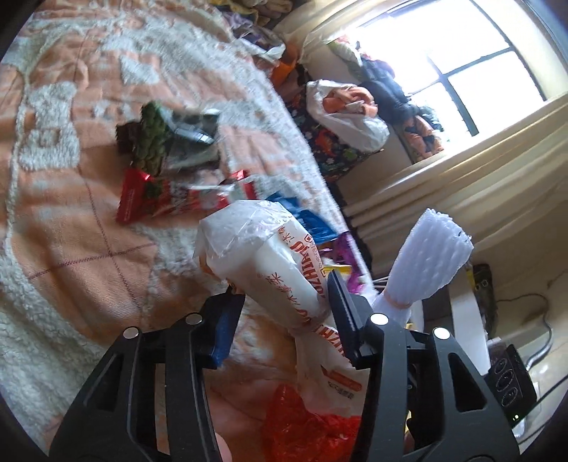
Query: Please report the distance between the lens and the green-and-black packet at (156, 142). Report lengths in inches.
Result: That's 4.2 in.
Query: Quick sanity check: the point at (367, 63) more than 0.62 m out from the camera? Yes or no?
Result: yes
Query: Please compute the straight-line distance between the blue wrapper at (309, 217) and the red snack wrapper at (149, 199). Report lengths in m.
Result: Straight line: 0.141 m.
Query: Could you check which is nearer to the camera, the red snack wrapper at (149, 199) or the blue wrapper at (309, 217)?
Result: Looks like the red snack wrapper.
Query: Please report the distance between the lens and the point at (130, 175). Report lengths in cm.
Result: 9.3 cm from the camera.
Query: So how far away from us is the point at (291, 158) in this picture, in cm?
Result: Approximately 26.5 cm.
